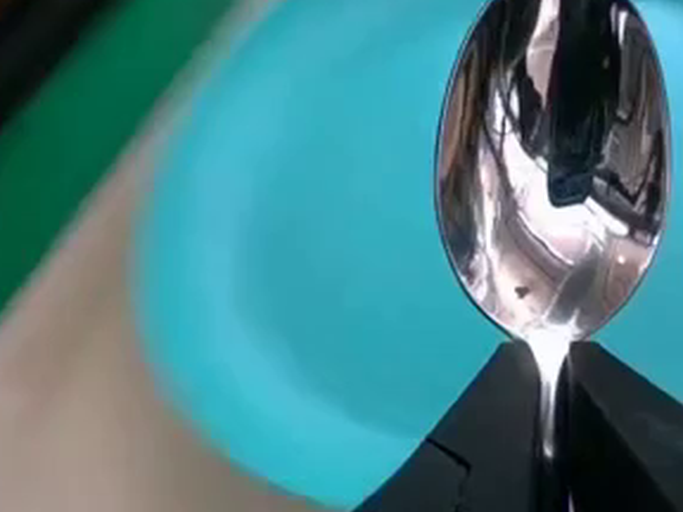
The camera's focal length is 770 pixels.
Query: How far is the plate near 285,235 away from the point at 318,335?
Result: 4.3 cm
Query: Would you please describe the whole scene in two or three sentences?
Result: A shiny metal spoon is held by its handle between dark gripper fingers, with its bowl pointing towards the top of the photo. Behind it is a blurry, turquoise, rounded dish on a beige surface. A green area and something dark can be seen towards the top left corner.
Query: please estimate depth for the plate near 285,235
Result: 27.1 cm
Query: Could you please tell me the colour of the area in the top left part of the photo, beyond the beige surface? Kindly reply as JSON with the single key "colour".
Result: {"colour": "green"}
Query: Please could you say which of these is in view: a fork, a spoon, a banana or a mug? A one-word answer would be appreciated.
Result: Spoon
